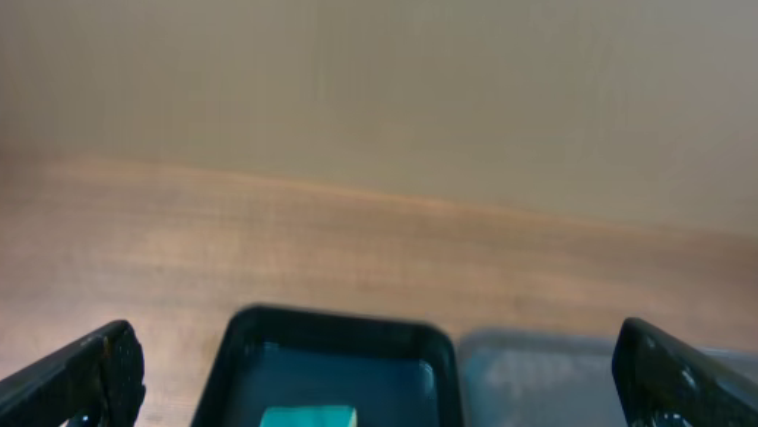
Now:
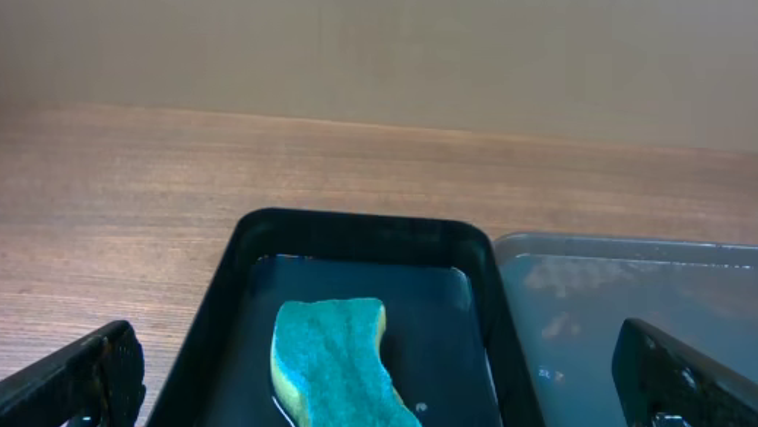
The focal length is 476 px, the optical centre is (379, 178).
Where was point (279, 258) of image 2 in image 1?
[266, 345]
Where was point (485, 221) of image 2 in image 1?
[454, 309]
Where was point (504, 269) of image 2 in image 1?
[467, 367]
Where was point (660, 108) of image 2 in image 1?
[626, 191]
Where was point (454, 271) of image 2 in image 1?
[423, 364]
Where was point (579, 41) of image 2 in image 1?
[553, 130]
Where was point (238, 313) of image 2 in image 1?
[226, 409]
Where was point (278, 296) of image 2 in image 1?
[264, 388]
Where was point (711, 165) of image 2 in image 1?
[669, 248]
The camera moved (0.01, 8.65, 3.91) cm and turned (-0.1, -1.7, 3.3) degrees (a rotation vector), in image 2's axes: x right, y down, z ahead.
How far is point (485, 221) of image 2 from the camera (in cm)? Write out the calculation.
Same point in image 1: (454, 309)
Lens distortion: small
With the camera's turn undone = (454, 309) rotated by (0.1, 1.7, -3.3) degrees = (476, 304)
Parallax in y = 304 - 221 = 83 px
Pixels from centre = 304 - 178 = 126 px
Depth = (focal length * move down - pixels from centre * move ahead) / parallax = (476 * 8.65 - 126 * 3.91) / 83 = (4117.4 - 492.66) / 83 = 3624.74 / 83 = 43.7 cm
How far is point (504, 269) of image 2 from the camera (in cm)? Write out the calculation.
Same point in image 1: (467, 367)
Lens distortion: small
With the camera's turn undone = (467, 367) rotated by (0.1, 1.7, -3.3) degrees = (492, 361)
Parallax in y = 361 - 269 = 92 px
Pixels from centre = 361 - 178 = 183 px
Depth = (focal length * move down - pixels from centre * move ahead) / parallax = (476 * 8.65 - 183 * 3.91) / 92 = (4117.4 - 715.53) / 92 = 3401.87 / 92 = 37.0 cm
